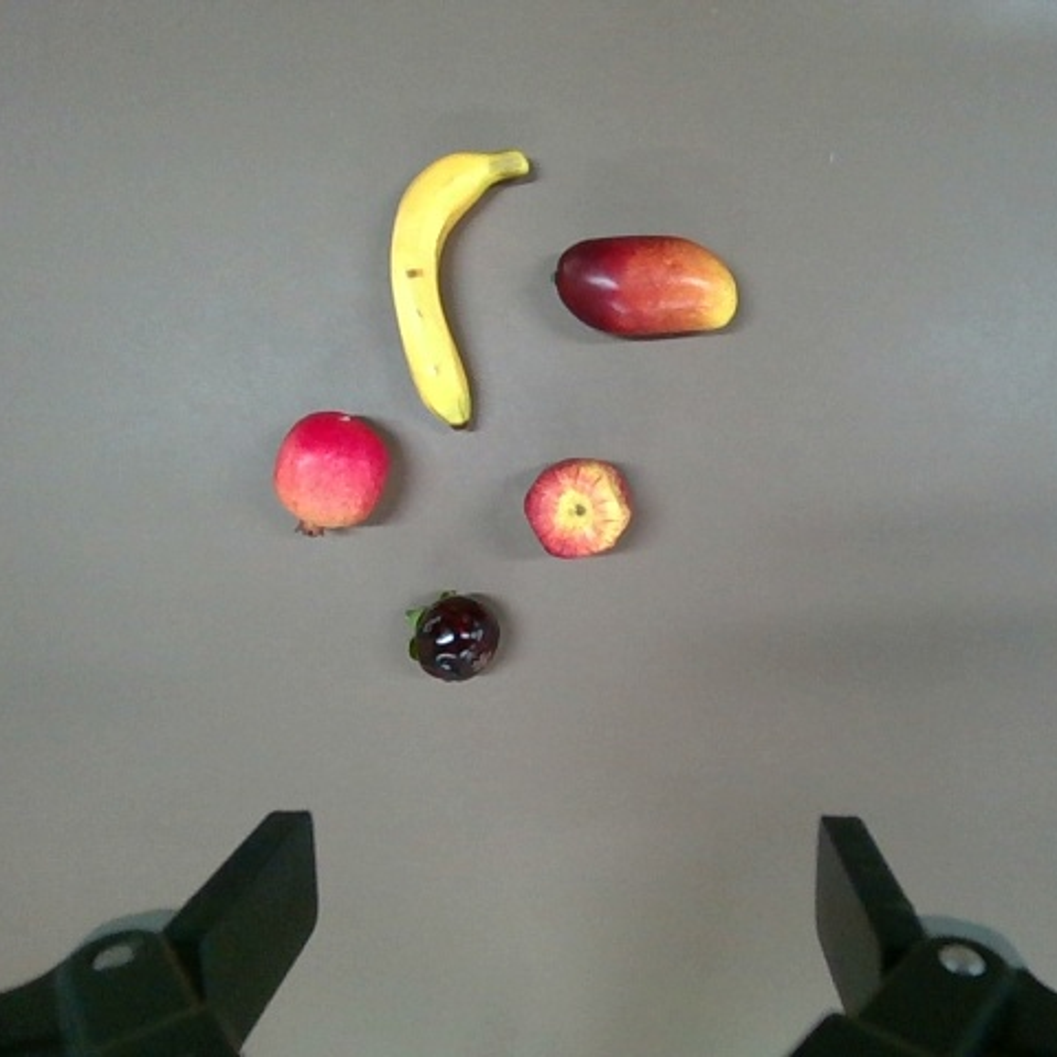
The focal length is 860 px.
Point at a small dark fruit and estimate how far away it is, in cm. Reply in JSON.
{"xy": [452, 633], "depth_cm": 59.4}
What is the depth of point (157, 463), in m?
0.627
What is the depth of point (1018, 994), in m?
0.100
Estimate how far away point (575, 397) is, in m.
0.618
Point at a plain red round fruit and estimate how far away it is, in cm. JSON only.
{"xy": [331, 463], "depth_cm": 56.2}
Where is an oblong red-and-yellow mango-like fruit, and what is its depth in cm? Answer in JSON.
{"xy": [628, 285], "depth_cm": 55.6}
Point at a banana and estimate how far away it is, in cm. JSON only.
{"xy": [443, 192], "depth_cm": 57.4}
